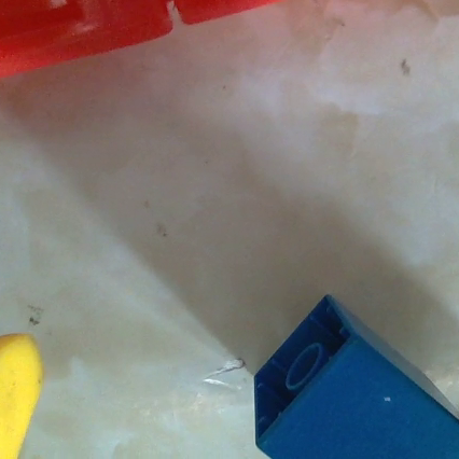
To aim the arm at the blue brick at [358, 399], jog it 2 centimetres right and 0 centimetres down.
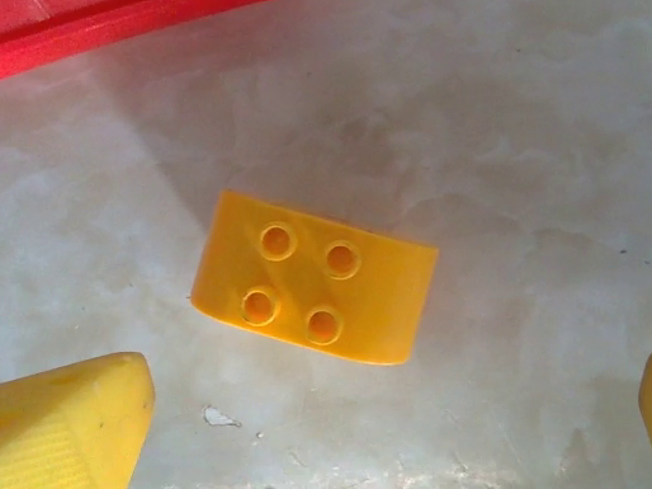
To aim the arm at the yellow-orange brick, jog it 2 centimetres left and 0 centimetres up.
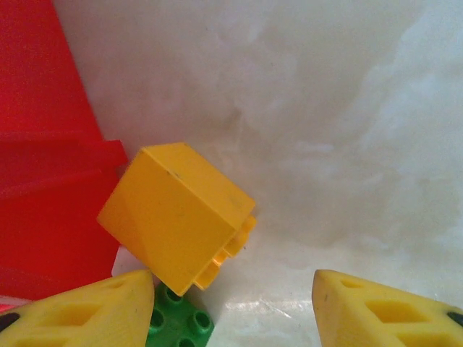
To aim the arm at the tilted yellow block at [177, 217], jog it 2 centimetres left and 2 centimetres up.
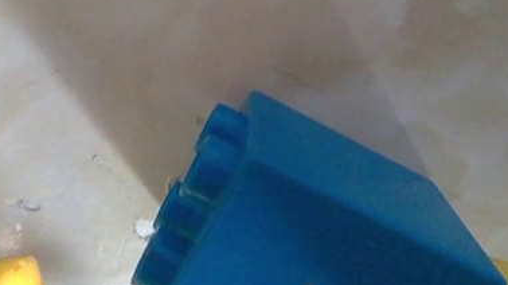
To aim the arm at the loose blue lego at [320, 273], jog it 1 centimetre right and 2 centimetres up.
